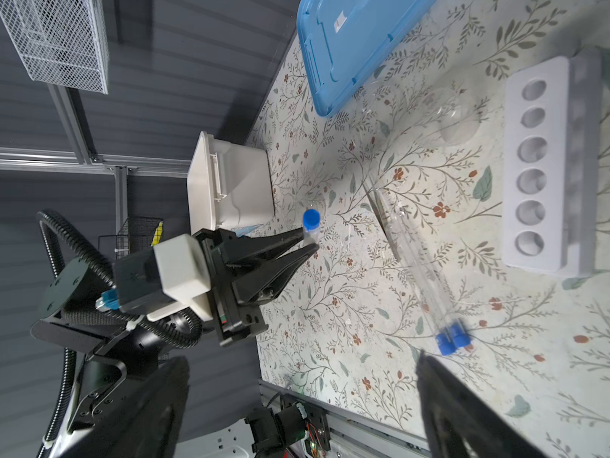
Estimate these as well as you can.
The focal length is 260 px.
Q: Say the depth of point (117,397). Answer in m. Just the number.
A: 0.247
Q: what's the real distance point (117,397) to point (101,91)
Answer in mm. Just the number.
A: 502
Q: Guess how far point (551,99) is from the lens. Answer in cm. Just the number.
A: 17.8
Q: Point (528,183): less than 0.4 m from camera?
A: Yes
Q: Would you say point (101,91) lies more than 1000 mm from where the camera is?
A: No
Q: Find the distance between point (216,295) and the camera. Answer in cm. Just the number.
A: 21.9
